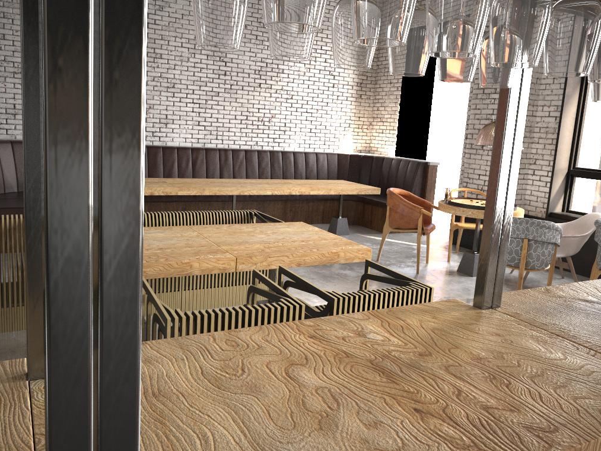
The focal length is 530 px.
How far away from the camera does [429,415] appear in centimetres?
98

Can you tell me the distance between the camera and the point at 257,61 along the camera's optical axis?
8634 mm

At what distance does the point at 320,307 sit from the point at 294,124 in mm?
6340

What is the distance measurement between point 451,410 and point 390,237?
7054mm

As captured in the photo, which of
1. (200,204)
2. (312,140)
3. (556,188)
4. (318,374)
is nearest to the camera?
(318,374)

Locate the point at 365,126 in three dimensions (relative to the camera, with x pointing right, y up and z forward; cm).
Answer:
(122, 188, 991)

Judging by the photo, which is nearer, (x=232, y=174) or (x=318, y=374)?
(x=318, y=374)

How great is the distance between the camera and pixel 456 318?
1502 millimetres

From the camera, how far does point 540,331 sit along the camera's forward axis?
4.75ft

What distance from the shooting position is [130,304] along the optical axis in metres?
0.48

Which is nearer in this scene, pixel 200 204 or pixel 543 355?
pixel 543 355

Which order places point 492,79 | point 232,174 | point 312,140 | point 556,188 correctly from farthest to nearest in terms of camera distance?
1. point 312,140
2. point 232,174
3. point 556,188
4. point 492,79

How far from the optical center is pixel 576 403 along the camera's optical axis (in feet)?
3.48

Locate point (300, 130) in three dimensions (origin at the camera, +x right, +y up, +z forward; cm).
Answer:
(0, 167, 927)

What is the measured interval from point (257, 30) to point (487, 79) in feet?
25.8

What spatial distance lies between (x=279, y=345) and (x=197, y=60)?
25.0 ft

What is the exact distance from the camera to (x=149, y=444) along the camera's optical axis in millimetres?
837

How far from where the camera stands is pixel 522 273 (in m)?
4.56

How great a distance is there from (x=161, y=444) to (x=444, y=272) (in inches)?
221

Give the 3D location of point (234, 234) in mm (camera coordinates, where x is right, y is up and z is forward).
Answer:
(-480, -62, 3801)

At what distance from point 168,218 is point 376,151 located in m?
5.95

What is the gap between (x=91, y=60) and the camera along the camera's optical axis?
429mm

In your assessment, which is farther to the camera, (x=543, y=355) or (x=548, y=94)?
(x=548, y=94)
